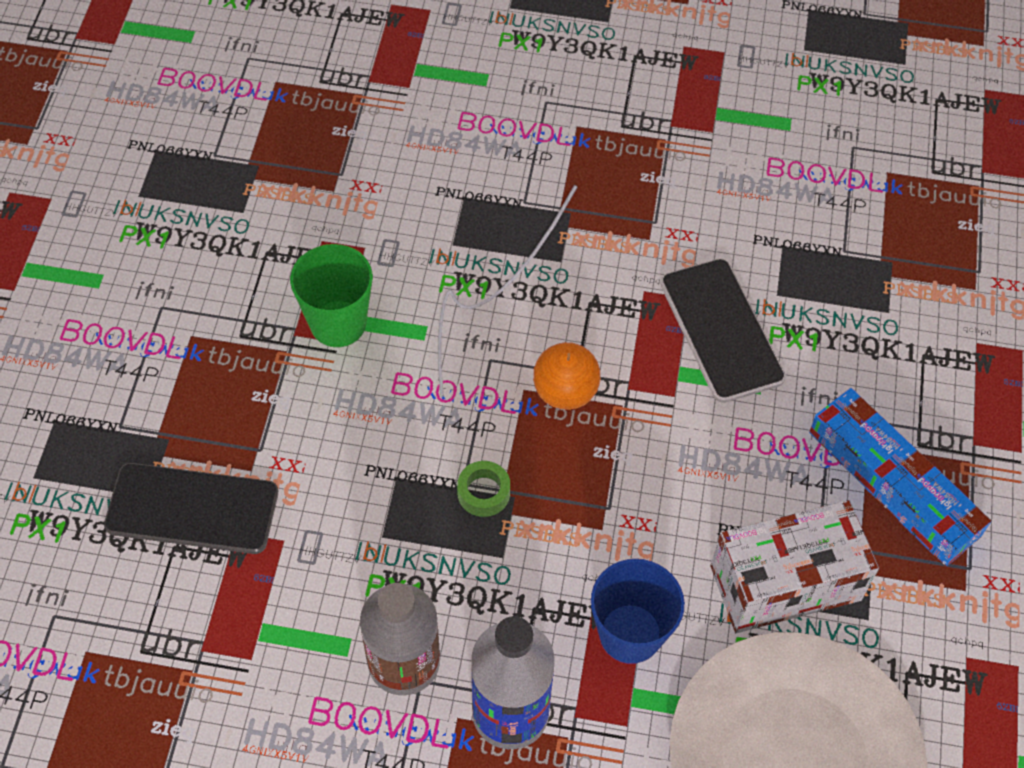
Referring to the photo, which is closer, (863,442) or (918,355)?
(863,442)

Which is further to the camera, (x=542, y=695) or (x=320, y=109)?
(x=320, y=109)

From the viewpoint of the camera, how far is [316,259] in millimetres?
1534

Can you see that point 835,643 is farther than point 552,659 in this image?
Yes

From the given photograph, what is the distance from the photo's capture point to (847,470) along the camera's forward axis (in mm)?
1503

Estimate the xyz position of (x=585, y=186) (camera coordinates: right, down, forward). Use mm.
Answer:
(79, -212, 1672)

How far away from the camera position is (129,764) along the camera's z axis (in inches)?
53.12

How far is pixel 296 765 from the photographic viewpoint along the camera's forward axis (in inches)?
53.19

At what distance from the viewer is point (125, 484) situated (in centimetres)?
147.6

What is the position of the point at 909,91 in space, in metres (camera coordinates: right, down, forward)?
(0.445, -0.328, 1.746)

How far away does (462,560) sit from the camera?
1451 mm

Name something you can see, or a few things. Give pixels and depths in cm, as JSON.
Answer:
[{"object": "cup", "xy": [333, 289], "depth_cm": 157.4}]

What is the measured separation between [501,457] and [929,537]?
40.8 centimetres

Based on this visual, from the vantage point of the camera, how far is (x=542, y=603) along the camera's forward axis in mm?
1430

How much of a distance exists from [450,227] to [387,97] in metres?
0.191

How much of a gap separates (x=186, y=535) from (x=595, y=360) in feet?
1.381

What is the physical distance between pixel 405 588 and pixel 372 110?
64.6 cm

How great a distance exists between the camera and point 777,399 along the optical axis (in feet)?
5.062
